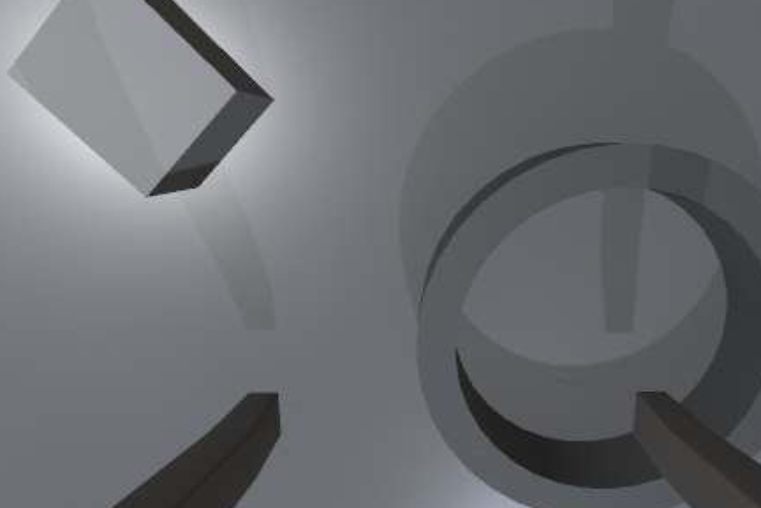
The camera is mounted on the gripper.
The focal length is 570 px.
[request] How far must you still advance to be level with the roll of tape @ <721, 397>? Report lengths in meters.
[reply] The roll of tape @ <721, 397>: 0.008 meters.
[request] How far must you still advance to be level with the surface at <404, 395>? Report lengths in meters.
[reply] The surface at <404, 395>: 0.021 meters.
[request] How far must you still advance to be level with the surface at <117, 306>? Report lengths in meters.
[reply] The surface at <117, 306>: 0.021 meters.
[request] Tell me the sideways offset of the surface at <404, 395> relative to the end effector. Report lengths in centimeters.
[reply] Something like 1.5 centimeters left.
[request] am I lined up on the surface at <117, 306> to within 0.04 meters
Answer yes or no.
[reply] No
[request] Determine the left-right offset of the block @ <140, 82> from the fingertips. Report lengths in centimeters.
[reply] Just about 6.6 centimeters left.
